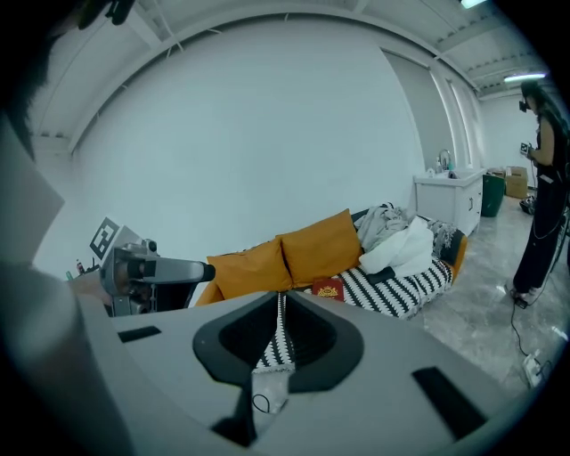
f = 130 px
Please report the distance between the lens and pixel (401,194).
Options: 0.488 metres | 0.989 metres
0.989 metres
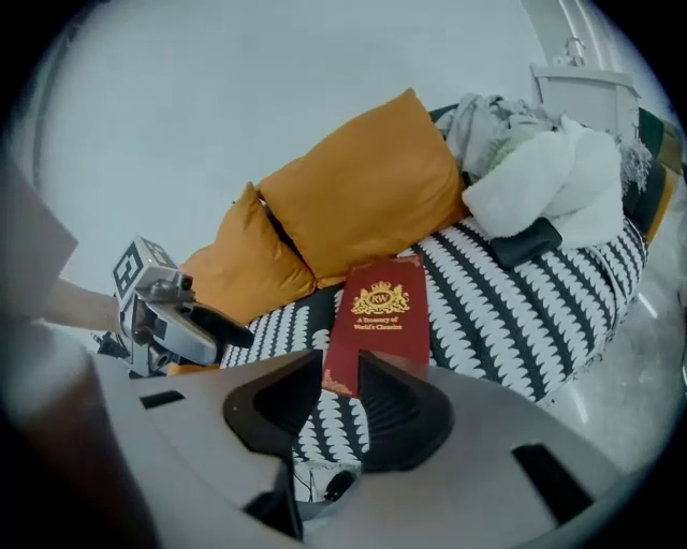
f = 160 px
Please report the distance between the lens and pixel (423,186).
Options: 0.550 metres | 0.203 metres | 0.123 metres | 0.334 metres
0.334 metres
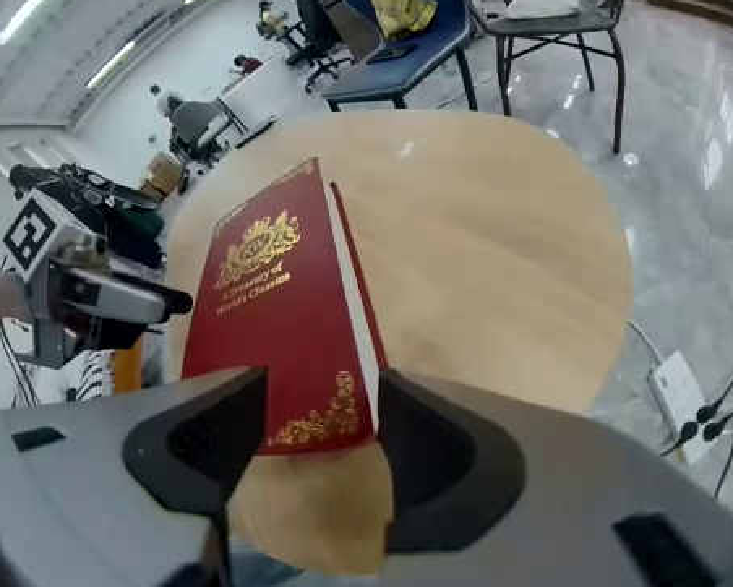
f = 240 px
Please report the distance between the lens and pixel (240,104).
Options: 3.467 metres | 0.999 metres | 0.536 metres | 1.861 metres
1.861 metres
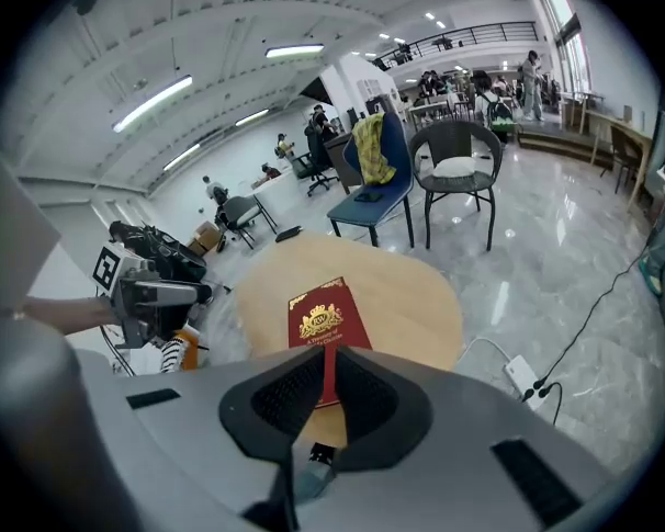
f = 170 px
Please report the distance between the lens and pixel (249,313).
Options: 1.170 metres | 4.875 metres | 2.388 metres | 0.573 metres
0.573 metres
